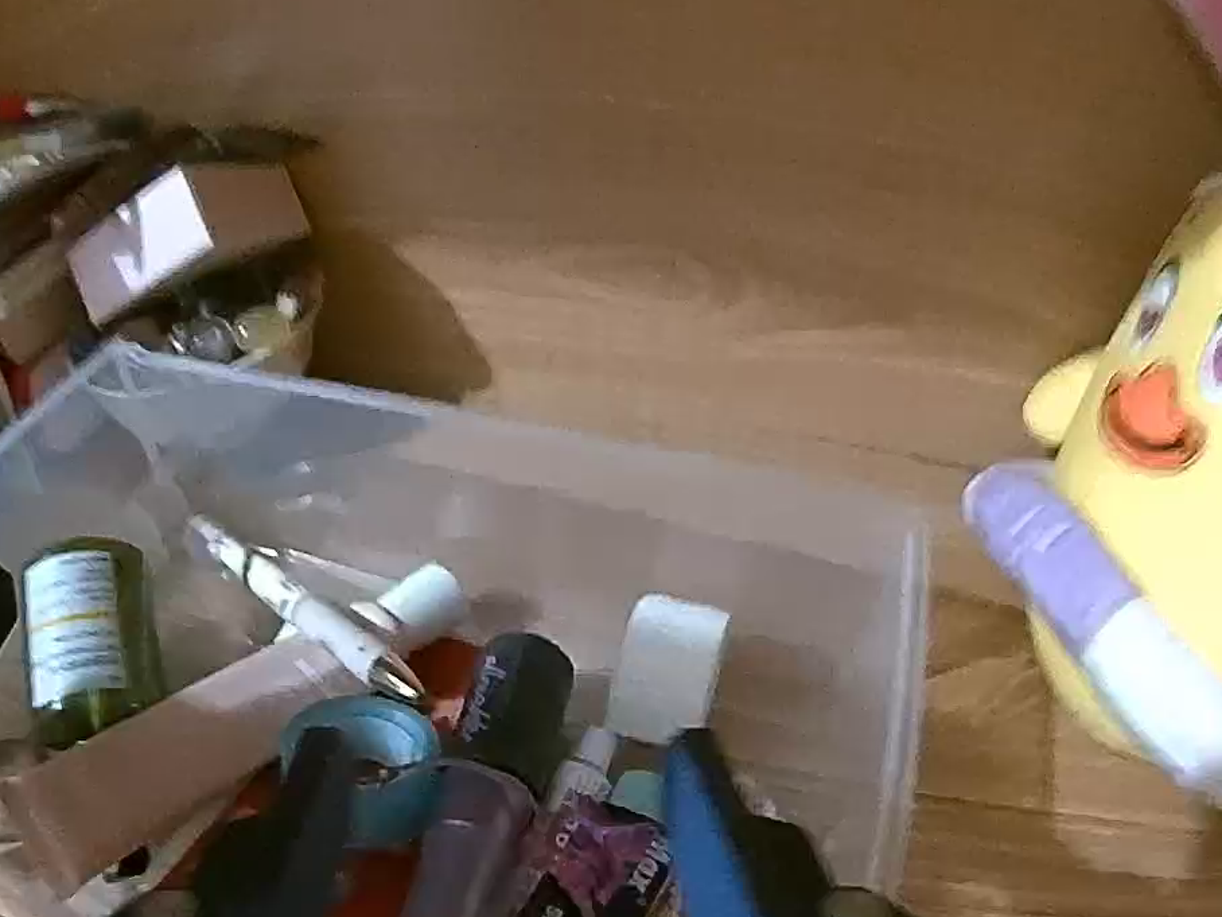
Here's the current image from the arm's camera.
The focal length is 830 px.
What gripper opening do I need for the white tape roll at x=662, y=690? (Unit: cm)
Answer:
2.5 centimetres.
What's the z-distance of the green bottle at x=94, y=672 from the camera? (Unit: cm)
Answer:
19.8 centimetres.
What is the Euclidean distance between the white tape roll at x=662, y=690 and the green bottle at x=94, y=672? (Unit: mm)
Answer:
147 millimetres.
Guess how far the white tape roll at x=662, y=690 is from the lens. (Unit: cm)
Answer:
20.4 centimetres.
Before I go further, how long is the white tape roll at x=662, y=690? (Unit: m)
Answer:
0.038 metres.
